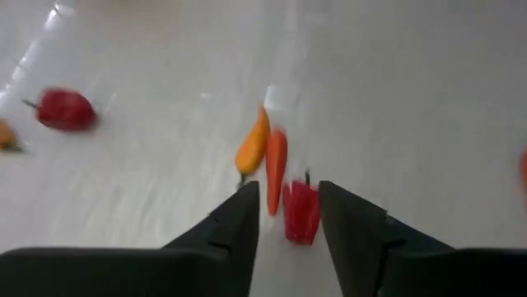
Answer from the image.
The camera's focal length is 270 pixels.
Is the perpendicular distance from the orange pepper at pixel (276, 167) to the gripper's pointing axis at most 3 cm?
Yep
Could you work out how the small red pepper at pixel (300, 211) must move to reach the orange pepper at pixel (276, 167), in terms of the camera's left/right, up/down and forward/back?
1.4 cm left / 2.5 cm up / 2.0 cm forward
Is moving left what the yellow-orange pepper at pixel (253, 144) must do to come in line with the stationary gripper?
Nope
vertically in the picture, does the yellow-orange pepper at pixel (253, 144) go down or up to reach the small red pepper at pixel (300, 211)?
Down
